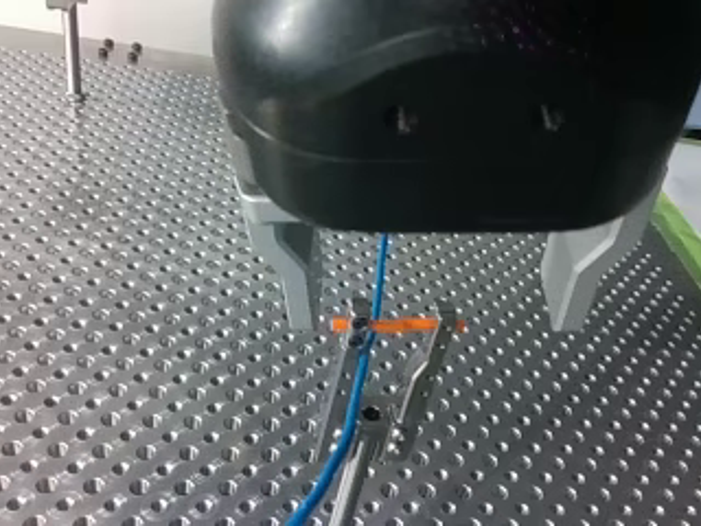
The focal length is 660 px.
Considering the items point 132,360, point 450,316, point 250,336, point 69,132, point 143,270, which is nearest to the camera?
point 450,316

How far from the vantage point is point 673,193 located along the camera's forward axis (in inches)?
27.97

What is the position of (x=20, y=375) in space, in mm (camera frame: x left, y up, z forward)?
(174, -60, 361)

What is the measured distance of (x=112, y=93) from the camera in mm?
656

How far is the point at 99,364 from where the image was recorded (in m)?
0.37

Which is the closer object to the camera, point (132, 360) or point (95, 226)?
point (132, 360)

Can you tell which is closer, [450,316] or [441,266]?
[450,316]

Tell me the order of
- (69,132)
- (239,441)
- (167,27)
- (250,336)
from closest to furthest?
(239,441) → (250,336) → (69,132) → (167,27)

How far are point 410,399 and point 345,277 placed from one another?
10.76 inches

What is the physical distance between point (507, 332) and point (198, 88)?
42.4cm

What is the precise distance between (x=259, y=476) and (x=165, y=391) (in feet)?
0.25

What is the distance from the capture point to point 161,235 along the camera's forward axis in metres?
0.48

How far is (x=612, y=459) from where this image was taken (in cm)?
37.6

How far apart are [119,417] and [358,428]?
18.6 centimetres

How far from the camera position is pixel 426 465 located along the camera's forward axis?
13.81 inches

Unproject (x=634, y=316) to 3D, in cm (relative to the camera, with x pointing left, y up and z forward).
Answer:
(-21.7, -4.1, 50.0)

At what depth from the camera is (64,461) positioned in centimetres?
31.8

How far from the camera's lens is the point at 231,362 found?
38.9 centimetres

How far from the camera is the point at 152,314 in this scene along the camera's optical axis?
411 millimetres

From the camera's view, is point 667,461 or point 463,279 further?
point 463,279

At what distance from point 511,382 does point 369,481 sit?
4.99 inches

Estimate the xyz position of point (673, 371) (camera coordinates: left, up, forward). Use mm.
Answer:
(-225, -76, 453)

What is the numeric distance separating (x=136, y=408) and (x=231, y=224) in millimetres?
190
